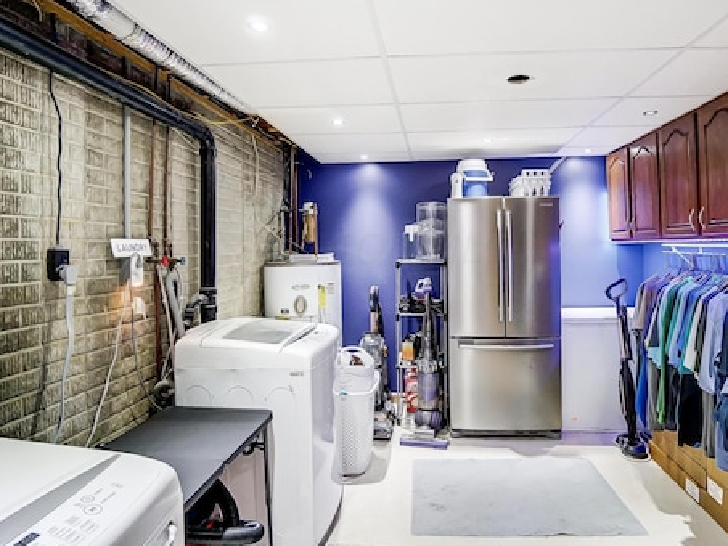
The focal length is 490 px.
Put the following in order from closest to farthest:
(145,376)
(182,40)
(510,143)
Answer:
(182,40)
(145,376)
(510,143)

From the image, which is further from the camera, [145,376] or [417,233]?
[417,233]

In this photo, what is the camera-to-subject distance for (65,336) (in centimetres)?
179

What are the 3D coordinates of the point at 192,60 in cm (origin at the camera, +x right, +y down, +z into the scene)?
(-72, -90, 206)

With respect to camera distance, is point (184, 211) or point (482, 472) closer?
point (184, 211)

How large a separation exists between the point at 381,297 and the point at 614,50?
9.72 feet

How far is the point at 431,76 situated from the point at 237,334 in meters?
1.52

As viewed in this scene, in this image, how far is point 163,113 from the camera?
216 cm

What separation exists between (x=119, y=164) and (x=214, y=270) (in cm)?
78

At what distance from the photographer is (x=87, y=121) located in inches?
74.5

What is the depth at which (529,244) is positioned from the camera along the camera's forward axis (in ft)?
11.8

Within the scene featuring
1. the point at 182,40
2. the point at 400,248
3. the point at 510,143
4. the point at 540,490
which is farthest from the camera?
the point at 400,248

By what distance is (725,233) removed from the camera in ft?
7.63

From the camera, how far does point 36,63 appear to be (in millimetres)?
1653

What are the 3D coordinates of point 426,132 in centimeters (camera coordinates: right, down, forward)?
(44, -97, 326)

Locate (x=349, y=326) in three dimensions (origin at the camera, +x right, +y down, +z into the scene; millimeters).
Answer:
(-117, 480, 4471)

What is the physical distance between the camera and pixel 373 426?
3623 mm

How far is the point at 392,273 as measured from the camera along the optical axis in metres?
4.42

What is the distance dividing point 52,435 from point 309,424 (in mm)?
955

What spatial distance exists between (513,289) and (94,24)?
9.73 ft

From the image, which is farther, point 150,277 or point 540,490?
point 540,490

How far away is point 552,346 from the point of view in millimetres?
3618

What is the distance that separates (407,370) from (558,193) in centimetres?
203
